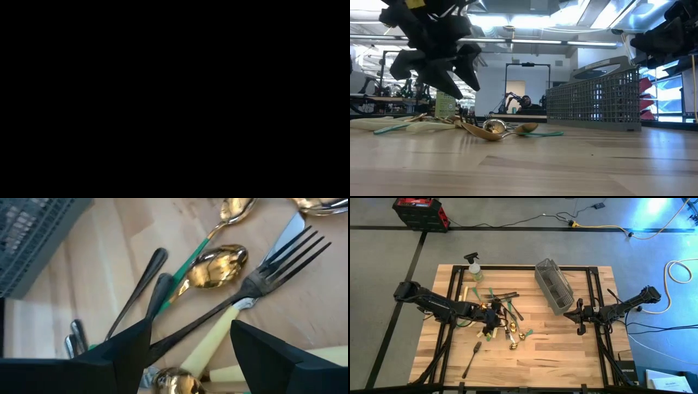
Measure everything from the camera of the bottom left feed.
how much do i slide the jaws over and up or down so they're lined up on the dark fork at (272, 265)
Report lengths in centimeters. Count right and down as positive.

8.0, -2.8

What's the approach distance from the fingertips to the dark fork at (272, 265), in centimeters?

6.7

